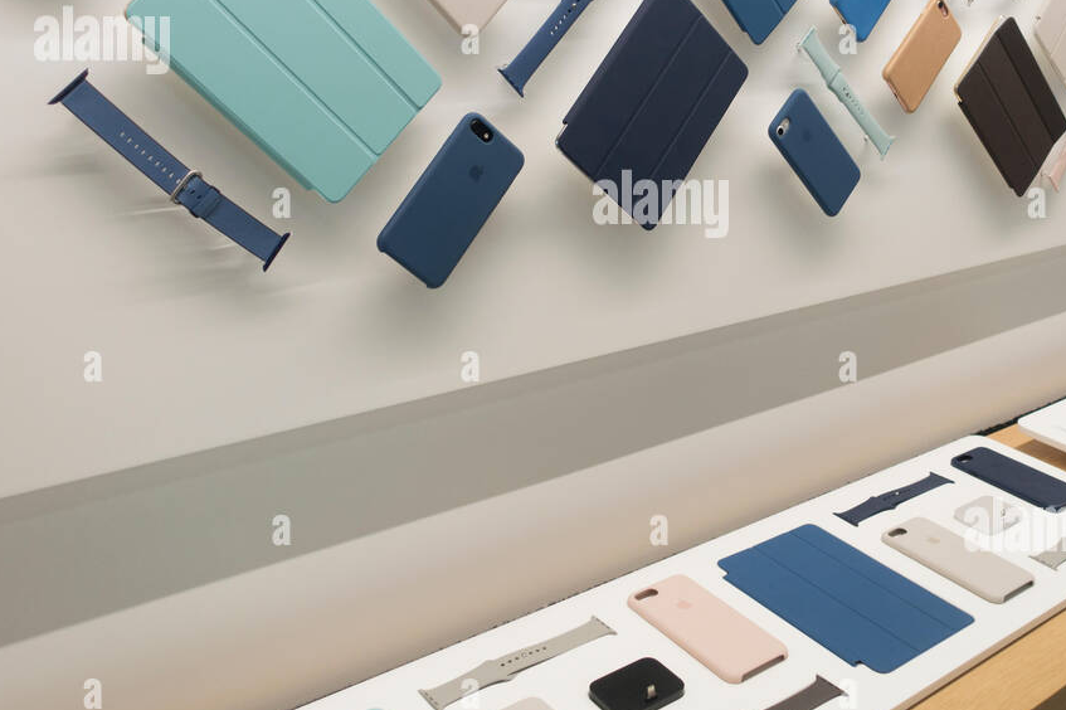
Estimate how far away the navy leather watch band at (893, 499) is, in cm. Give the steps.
Edges: (843, 520), (943, 476)
Actual size ≈ 14.2 cm
Apparent size = √((943 − 843)² + (520 − 476)²) = 109 px
Focal length ≈ 1000 px
Distance = focal length × actual size ÷ apparent size = 1000 × 14.2 ÷ 109 = 130.3 cm
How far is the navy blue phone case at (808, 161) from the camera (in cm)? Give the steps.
Edges: (781, 105), (848, 199)
Actual size ≈ 14.1 cm
Apparent size = √((848 − 781)² + (199 − 105)²) = 115 px
Distance = focal length × actual size ÷ apparent size = 1000 × 14.1 ÷ 115 = 122.6 cm
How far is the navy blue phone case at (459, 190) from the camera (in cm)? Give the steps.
Edges: (500, 131), (402, 268)
Actual size ≈ 16.2 cm
Apparent size = √((500 − 402)² + (268 − 131)²) = 168 px
Distance = focal length × actual size ÷ apparent size = 1000 × 16.2 ÷ 168 = 96.4 cm
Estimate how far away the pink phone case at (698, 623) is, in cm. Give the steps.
Edges: (647, 586), (766, 669)
Actual size ≈ 14.9 cm
Apparent size = √((766 − 647)² + (669 − 586)²) = 145 px
Distance = focal length × actual size ÷ apparent size = 1000 × 14.9 ÷ 145 = 102.8 cm
